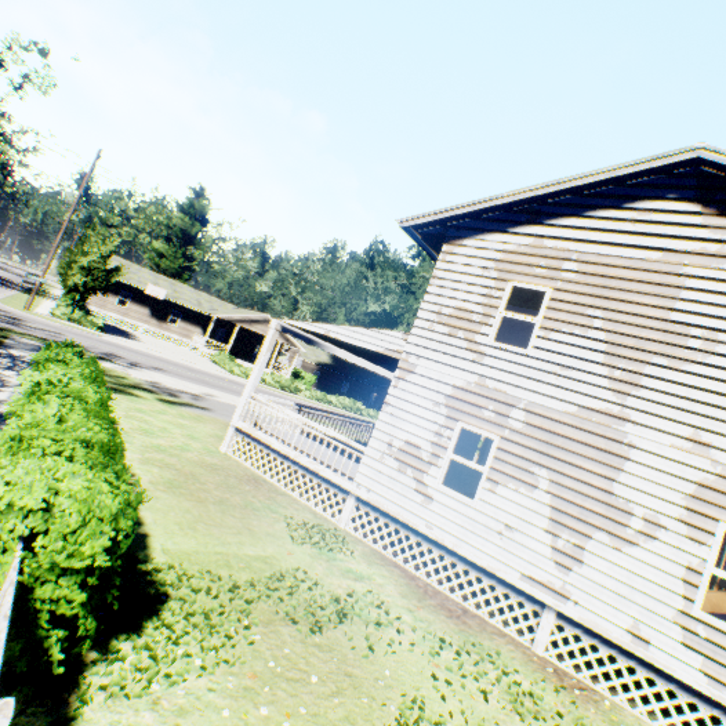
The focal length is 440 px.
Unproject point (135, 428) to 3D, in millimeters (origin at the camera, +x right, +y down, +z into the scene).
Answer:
(-6454, 1868, 13220)

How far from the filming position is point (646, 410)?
8.01 m

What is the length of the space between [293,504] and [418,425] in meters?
3.88

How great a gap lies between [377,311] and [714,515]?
37.4 m

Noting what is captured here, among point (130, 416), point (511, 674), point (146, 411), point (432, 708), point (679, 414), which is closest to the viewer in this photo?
point (432, 708)

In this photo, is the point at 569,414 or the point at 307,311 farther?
the point at 307,311

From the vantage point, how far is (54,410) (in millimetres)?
5829

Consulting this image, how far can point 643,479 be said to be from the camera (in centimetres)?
778

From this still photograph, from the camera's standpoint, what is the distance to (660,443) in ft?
25.5

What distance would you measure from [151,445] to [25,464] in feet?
27.4

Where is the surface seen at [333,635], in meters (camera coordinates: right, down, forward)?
(-0.40, 3.92, 6.48)

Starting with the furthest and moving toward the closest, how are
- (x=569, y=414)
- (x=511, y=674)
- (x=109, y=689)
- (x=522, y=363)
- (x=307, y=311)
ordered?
1. (x=307, y=311)
2. (x=522, y=363)
3. (x=569, y=414)
4. (x=511, y=674)
5. (x=109, y=689)

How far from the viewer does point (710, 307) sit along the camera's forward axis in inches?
308

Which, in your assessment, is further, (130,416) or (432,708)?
(130,416)

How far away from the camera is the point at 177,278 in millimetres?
59376

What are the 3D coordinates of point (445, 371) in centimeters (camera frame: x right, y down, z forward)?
(201, 21, 1055)

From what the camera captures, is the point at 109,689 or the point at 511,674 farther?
the point at 511,674

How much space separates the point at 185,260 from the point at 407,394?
55.8m

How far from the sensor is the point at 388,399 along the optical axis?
11250mm

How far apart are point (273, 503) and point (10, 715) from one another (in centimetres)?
882

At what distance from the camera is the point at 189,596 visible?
6.15 metres

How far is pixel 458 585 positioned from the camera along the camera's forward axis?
1002cm

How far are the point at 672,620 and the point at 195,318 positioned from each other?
49.9m
